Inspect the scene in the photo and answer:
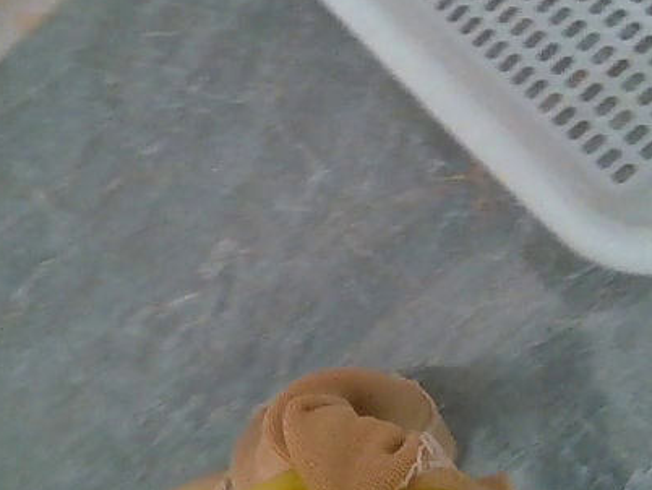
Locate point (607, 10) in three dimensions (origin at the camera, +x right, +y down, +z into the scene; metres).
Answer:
(0.132, -0.110, 0.293)

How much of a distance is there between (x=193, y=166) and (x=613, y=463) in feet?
0.861

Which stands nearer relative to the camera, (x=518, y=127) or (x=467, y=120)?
(x=467, y=120)

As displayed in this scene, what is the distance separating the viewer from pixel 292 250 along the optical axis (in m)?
0.335

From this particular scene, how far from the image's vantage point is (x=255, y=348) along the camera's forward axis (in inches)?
13.15

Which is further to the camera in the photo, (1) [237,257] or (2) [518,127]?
(1) [237,257]

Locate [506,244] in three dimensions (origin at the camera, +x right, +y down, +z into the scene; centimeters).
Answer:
(8.6, 0.0, 29.8)

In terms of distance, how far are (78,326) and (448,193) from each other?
22.7 centimetres

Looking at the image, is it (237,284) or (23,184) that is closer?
(237,284)

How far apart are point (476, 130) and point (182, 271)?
0.677ft

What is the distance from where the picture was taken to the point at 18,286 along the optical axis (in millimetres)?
395

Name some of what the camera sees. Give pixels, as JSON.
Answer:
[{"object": "t-shirt", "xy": [349, 451]}]

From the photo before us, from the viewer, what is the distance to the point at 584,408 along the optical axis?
0.276m

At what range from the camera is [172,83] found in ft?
1.242

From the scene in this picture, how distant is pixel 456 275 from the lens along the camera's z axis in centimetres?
30.4

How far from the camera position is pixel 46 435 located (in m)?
0.371

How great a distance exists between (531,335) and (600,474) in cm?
6.7

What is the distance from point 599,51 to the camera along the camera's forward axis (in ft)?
0.957
